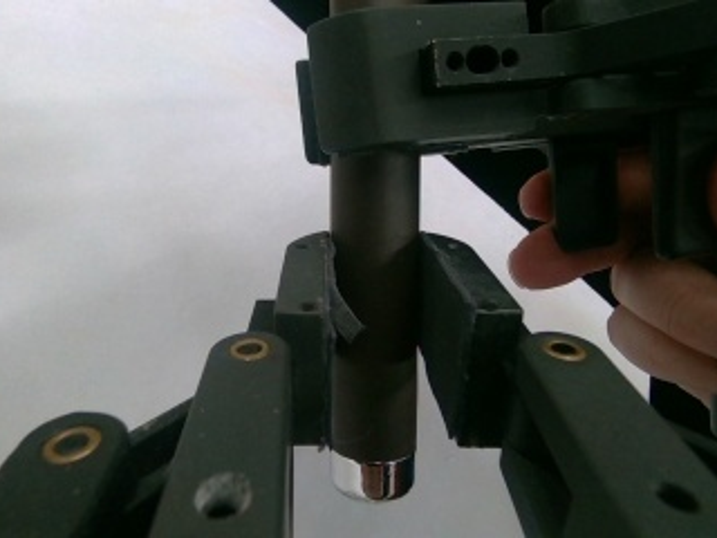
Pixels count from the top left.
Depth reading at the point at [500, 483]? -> 0.213m or so.
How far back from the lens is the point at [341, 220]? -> The camera is 0.096m from the point at [341, 220].
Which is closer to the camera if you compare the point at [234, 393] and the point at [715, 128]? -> That's the point at [234, 393].
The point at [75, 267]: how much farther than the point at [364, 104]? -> That's about 0.084m.
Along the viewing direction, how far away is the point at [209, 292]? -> That's 0.190m.
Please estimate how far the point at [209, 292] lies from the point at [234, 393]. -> Just about 0.135m.
